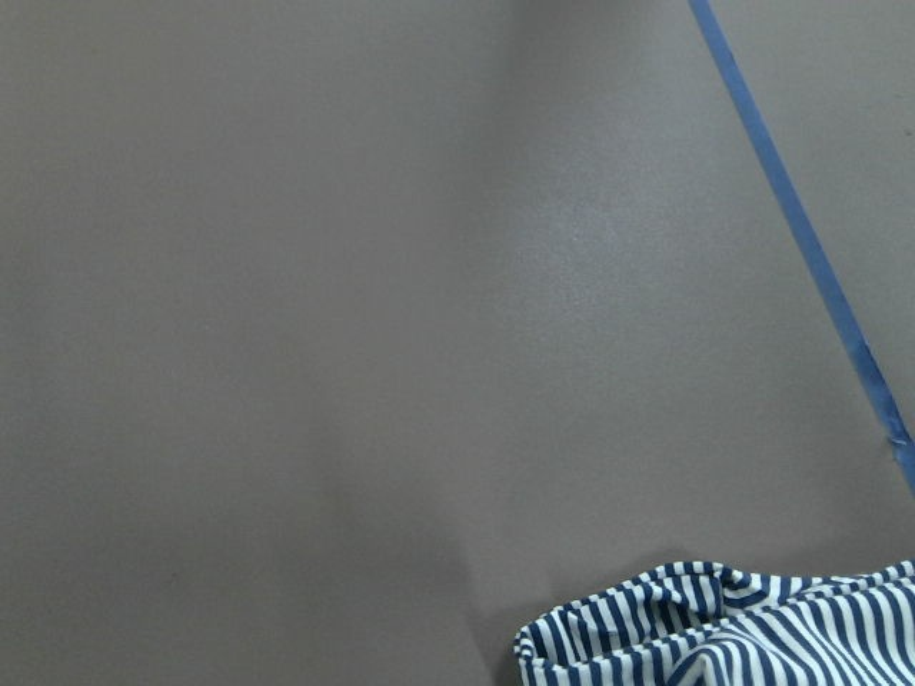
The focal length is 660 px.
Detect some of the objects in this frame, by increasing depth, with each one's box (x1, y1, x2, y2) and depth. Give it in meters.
striped cloth: [513, 560, 915, 686]; 0.214 m
blue tape: [689, 0, 915, 494]; 0.273 m

